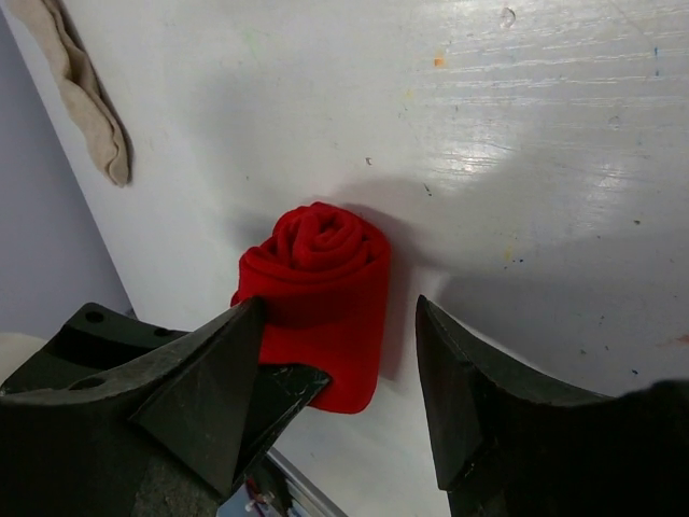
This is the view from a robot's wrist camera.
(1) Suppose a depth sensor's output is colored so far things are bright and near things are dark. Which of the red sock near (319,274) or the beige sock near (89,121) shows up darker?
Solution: The red sock.
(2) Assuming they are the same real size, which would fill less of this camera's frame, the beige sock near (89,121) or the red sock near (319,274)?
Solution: The beige sock.
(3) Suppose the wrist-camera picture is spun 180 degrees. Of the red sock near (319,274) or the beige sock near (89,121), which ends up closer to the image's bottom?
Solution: The beige sock.
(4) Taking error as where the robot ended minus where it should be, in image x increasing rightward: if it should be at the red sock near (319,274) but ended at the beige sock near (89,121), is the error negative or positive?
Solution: Negative.
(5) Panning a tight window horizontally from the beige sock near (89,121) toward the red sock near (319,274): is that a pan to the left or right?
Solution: Right.
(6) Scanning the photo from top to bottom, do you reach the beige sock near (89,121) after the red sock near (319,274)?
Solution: No.
